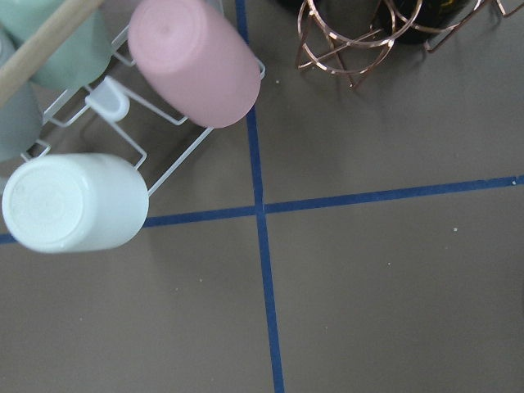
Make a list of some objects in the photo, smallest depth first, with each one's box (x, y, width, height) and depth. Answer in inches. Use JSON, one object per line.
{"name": "wooden stick", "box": [0, 0, 104, 107], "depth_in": 8.6}
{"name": "white cup", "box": [2, 153, 147, 100], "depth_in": 9.0}
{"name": "pink cup", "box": [129, 0, 131, 128], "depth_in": 9.1}
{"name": "white wire dish rack", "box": [21, 0, 203, 197], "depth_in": 9.2}
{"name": "grey cup", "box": [0, 29, 42, 133], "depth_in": 11.3}
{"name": "green cup", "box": [0, 0, 112, 90], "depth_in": 11.3}
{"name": "copper wire rack", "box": [296, 0, 228, 88], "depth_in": 15.4}

